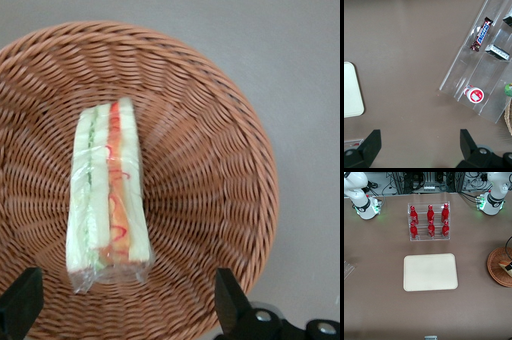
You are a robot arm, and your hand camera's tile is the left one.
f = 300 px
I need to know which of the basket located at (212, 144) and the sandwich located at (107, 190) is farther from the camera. the basket
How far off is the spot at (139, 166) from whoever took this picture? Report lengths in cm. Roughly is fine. ~22 centimetres
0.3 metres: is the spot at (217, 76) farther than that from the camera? no
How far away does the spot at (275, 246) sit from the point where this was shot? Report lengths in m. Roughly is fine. ~0.30 metres
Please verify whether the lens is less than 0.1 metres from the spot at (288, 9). no
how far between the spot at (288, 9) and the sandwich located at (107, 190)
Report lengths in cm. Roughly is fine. ~22 centimetres
